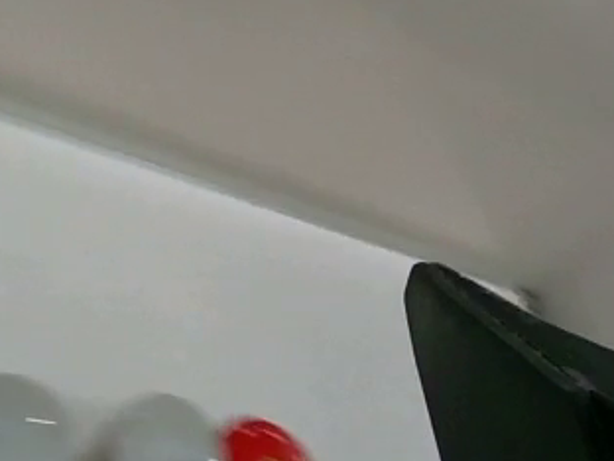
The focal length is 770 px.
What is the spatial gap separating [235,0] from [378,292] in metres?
0.337

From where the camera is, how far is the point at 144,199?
0.674 m

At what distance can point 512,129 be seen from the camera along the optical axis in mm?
790

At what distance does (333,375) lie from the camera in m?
0.682

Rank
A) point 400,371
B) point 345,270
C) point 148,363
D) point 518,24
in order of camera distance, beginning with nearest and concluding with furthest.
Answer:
point 148,363 → point 518,24 → point 400,371 → point 345,270

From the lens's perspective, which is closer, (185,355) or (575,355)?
(575,355)

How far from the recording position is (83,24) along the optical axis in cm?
60.5

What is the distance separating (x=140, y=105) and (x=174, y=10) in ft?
0.342

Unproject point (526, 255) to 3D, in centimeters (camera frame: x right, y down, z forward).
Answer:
(26.1, 2.9, 97.0)

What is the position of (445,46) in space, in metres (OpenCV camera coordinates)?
(0.121, -0.163, 0.693)

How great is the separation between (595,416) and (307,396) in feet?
1.886

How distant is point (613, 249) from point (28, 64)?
70.9cm

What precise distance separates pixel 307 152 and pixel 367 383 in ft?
0.749

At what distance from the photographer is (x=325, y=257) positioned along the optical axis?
78.4 cm

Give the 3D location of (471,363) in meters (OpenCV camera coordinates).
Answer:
(0.024, 0.020, 0.119)

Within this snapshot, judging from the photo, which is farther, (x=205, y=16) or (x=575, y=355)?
(x=205, y=16)

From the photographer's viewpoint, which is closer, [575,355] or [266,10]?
[575,355]

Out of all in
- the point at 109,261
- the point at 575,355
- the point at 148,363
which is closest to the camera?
the point at 575,355

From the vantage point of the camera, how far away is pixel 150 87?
66.8cm

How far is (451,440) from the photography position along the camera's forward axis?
12.9 centimetres

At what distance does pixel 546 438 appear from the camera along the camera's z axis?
94 millimetres

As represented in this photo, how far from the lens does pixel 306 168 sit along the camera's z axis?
2.566ft

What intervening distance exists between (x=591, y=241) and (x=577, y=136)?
19.6 centimetres
